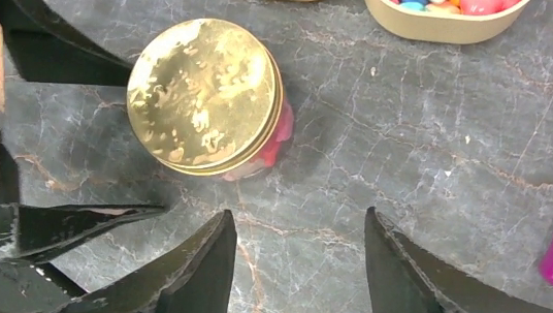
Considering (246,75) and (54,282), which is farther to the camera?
(54,282)

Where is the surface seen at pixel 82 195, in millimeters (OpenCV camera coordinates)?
(-133, 27, 313)

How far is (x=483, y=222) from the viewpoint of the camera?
0.257 meters

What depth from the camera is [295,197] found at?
28.2 cm

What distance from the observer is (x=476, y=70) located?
27.2 cm

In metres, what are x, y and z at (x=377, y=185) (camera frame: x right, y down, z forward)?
(0.063, 0.018, 0.273)

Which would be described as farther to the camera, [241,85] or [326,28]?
[326,28]

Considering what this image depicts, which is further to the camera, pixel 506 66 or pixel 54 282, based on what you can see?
pixel 54 282

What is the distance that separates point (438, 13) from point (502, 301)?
0.651 ft

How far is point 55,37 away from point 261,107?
0.116 metres

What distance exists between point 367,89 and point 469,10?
0.243 ft

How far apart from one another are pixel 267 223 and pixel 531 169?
164 mm

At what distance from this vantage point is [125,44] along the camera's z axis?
326mm

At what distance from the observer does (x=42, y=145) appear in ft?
1.071

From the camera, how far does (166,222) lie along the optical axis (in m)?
0.297

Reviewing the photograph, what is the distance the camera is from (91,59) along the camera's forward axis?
0.885 ft

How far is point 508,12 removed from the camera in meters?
0.230

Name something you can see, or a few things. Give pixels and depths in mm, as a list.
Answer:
- gold lid [204,95]: 236 mm
